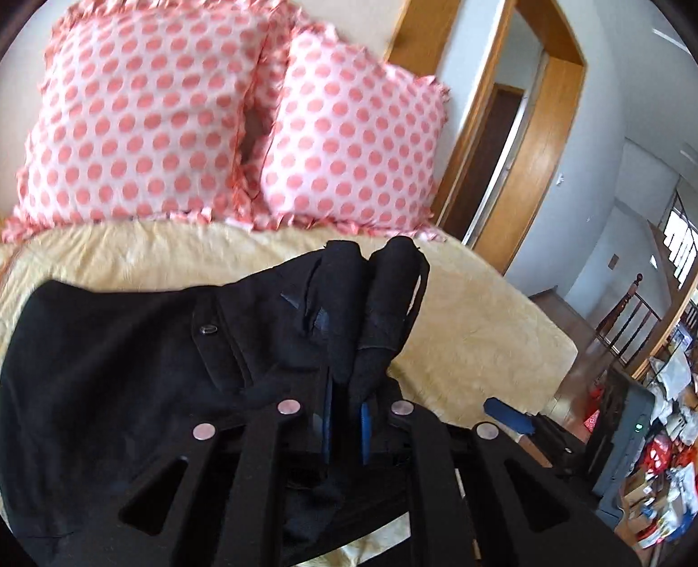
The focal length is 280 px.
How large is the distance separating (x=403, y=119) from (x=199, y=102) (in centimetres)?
36.8

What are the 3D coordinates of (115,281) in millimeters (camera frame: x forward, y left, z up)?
(221, 252, 3)

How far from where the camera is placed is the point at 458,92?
633 mm

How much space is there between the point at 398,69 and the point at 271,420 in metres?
0.632

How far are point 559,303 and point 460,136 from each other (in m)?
3.592

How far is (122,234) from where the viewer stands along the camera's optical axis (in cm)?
28.8

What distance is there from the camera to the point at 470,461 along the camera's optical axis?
0.061m

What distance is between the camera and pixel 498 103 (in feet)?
6.981

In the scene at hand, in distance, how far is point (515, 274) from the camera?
177.0cm

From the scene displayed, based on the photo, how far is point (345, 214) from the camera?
0.502m

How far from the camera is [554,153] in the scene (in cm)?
116.8

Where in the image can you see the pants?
(123,375)

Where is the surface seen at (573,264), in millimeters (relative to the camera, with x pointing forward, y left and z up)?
(2852, -3052, 270)

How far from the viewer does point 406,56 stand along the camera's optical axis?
495 millimetres

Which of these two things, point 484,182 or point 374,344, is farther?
point 484,182

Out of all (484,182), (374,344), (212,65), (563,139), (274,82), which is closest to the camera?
(374,344)

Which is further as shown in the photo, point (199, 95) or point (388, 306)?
point (199, 95)

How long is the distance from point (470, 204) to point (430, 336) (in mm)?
2941
